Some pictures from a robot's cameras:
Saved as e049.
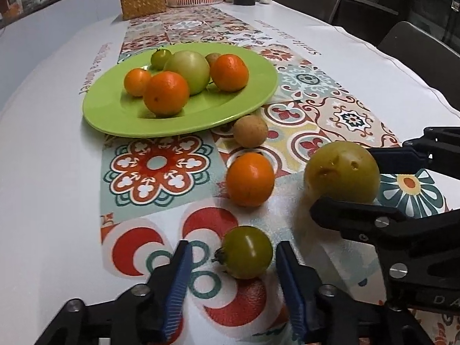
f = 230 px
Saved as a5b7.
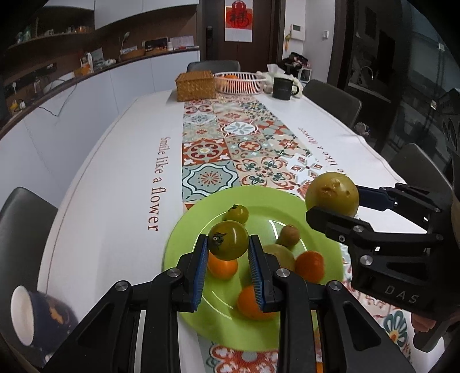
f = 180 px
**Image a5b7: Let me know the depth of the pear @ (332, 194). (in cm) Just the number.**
11.0

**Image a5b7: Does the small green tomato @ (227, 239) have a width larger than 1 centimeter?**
yes

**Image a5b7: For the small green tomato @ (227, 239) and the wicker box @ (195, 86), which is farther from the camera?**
wicker box

